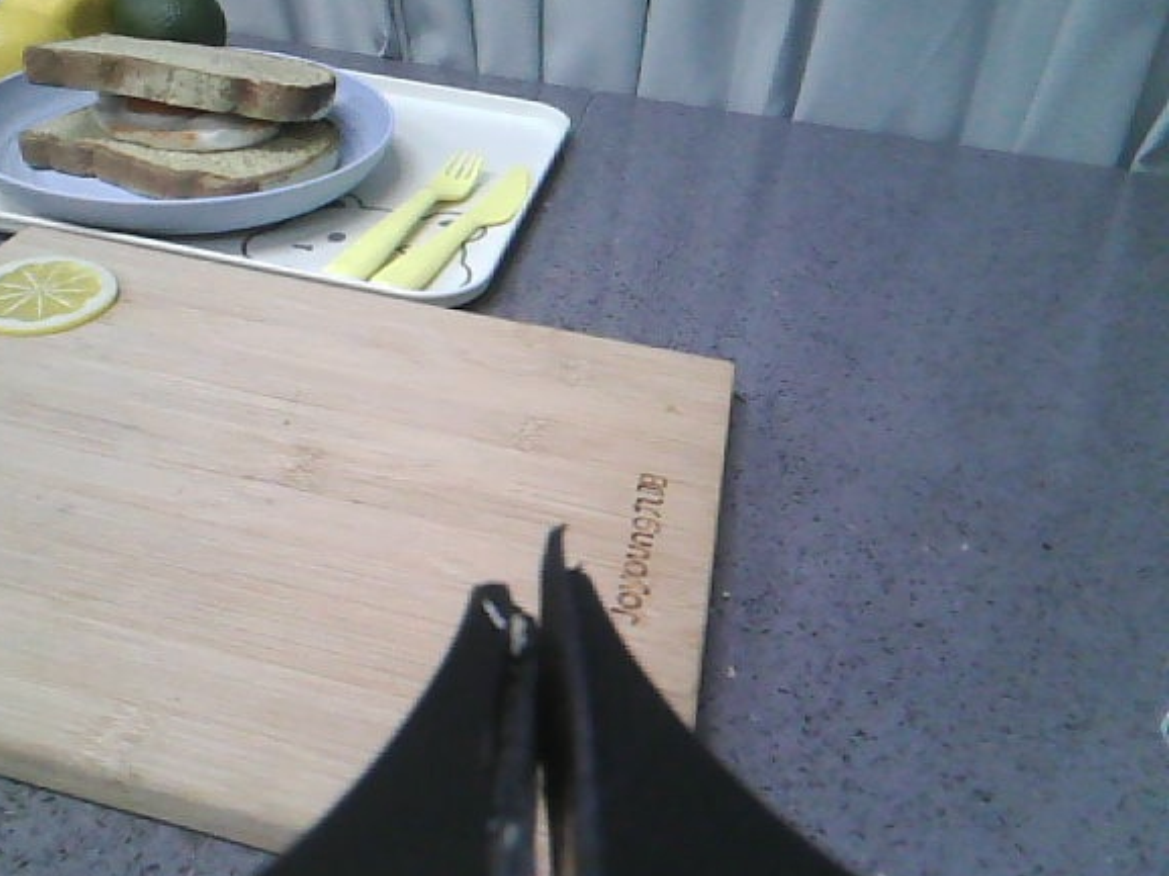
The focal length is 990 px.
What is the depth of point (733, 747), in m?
0.286
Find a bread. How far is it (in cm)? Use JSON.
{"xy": [253, 83], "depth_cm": 50.5}
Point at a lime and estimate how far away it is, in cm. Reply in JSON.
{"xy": [160, 1], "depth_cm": 62.7}
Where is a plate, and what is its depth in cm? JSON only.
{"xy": [11, 104], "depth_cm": 55.9}
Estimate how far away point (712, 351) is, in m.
0.456
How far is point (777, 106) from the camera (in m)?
0.714
